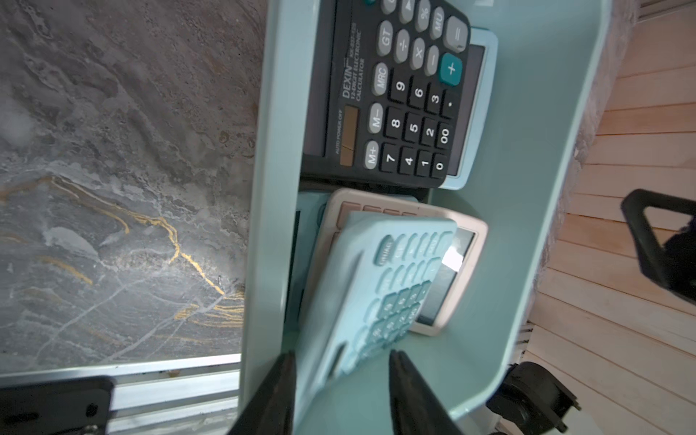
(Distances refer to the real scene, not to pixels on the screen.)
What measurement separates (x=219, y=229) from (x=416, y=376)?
183mm

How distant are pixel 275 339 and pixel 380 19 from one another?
16.6 cm

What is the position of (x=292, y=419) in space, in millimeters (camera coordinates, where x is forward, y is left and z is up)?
(85, 17, -64)

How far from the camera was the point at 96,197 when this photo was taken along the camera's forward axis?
161 millimetres

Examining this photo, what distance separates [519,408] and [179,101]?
536 millimetres

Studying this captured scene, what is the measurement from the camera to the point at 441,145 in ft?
0.61

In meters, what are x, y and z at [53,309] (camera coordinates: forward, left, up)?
(0.162, 0.193, -0.054)

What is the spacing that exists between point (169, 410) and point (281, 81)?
27.8cm

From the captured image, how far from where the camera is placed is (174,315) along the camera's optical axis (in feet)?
0.66

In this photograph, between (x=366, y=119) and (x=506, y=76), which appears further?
(x=506, y=76)

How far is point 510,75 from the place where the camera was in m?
0.19

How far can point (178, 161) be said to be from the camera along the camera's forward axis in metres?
0.18

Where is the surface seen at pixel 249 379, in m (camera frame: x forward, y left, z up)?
(0.079, 0.030, -0.048)

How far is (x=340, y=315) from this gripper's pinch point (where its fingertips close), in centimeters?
1.6

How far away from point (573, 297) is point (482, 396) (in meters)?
0.61

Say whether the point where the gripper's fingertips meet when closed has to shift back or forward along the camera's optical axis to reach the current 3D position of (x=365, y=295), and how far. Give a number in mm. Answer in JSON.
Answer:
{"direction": "forward", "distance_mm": 19}

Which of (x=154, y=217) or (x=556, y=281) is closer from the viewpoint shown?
(x=154, y=217)

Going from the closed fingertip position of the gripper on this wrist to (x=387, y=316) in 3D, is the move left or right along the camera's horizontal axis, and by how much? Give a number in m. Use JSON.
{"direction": "right", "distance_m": 0.027}

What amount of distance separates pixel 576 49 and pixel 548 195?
0.303 ft

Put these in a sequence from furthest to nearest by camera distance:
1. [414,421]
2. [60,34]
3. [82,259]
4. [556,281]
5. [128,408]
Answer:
[556,281] → [128,408] → [82,259] → [60,34] → [414,421]

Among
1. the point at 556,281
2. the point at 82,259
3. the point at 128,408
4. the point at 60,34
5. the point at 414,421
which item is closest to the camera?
the point at 414,421

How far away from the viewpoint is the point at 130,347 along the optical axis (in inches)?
7.47

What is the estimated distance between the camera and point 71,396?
0.575 feet

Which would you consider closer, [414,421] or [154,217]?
[414,421]

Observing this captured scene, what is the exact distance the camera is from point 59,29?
0.14m

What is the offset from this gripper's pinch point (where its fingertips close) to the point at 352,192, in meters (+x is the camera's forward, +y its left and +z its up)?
(0.048, -0.006, 0.067)

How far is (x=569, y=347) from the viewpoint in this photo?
0.58 m
